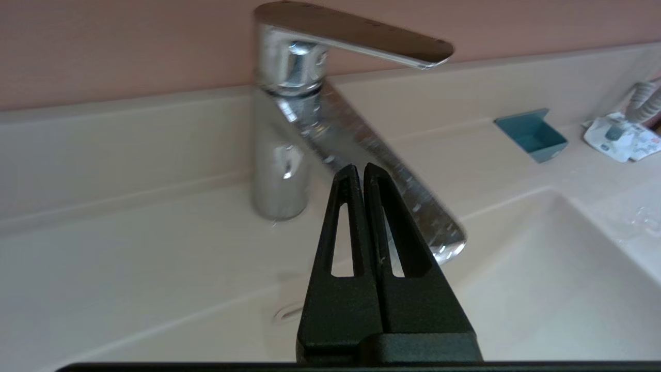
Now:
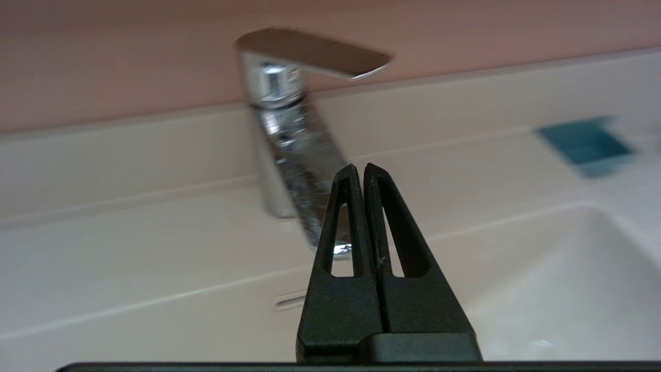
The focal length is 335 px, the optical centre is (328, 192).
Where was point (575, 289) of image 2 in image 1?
[541, 265]
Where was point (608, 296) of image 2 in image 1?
[569, 269]
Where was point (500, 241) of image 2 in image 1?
[478, 227]
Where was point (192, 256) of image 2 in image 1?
[173, 271]
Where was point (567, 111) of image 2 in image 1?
[520, 104]
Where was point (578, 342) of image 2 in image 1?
[546, 311]
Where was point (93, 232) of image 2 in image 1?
[26, 254]
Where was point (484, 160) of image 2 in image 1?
[457, 151]
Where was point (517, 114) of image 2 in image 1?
[482, 107]
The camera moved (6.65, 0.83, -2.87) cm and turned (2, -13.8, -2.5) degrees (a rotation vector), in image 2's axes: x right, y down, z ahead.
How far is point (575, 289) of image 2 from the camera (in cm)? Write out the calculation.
Match in image 1: (541, 265)
Lens distortion: small
With the camera's turn undone = (541, 265) rotated by (-2, 13.8, 2.5) degrees = (676, 308)
Parallax in x = 676 - 575 = 101 px
Pixels from centre = 676 - 328 = 348 px
Depth = (focal length * move right - pixels from centre * move ahead) / parallax = (335 * 6.65 - 348 * (-2.87)) / 101 = (2227.75 - (-998.76)) / 101 = 3226.51 / 101 = 31.9 cm
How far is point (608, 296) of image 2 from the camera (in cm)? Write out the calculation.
Match in image 1: (569, 269)
Lens distortion: small
With the camera's turn undone = (569, 269) rotated by (-2, 13.8, 2.5) degrees = (719, 318)
Parallax in x = 719 - 608 = 111 px
Pixels from centre = 719 - 328 = 391 px
Depth = (focal length * move right - pixels from centre * move ahead) / parallax = (335 * 6.65 - 391 * (-2.87)) / 111 = (2227.75 - (-1122.17)) / 111 = 3349.92 / 111 = 30.2 cm
